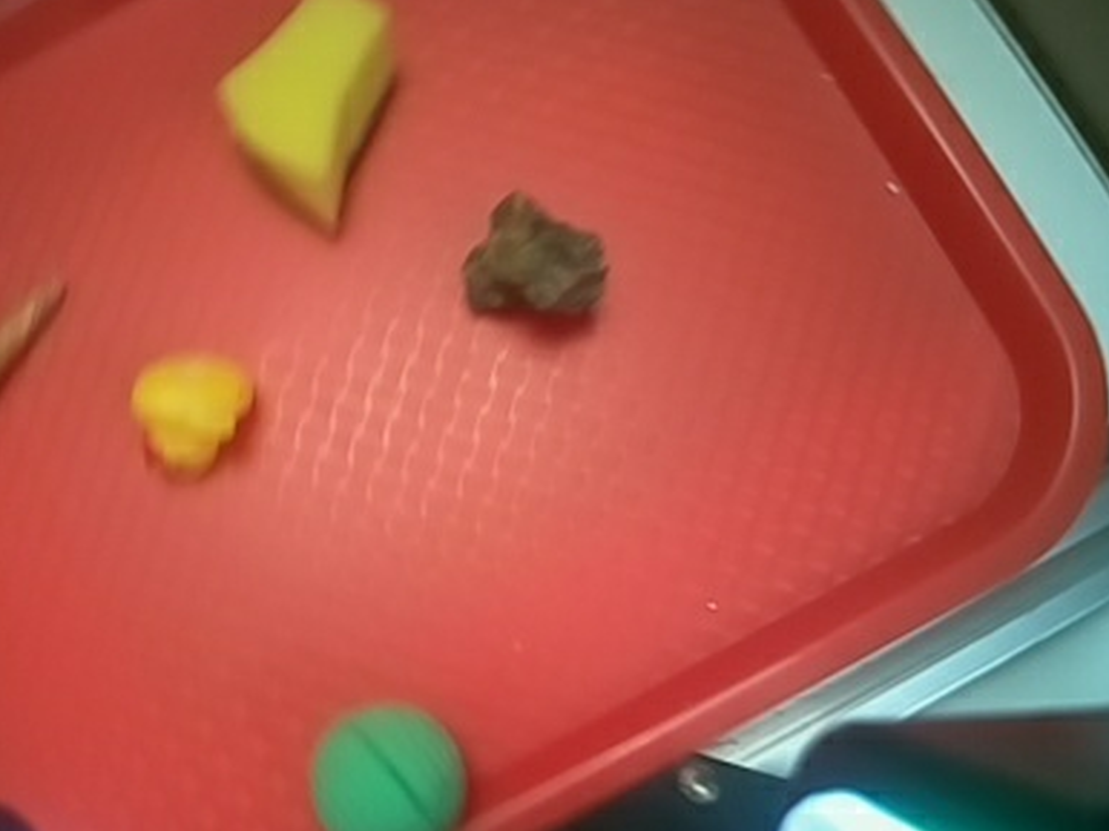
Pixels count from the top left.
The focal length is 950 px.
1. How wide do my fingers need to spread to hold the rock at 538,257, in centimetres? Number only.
3.6
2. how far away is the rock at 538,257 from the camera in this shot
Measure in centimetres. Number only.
24.4
